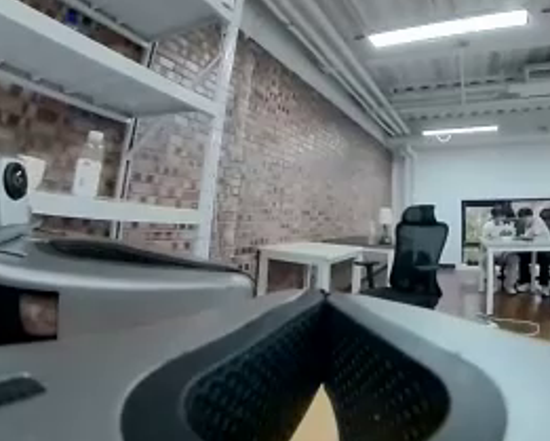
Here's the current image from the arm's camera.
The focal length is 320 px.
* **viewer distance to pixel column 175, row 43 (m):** 1.566
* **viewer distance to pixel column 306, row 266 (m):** 2.982
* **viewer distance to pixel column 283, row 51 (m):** 2.371
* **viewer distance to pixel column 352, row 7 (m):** 2.233
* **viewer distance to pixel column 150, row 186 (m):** 1.617
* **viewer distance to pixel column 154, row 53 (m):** 1.438
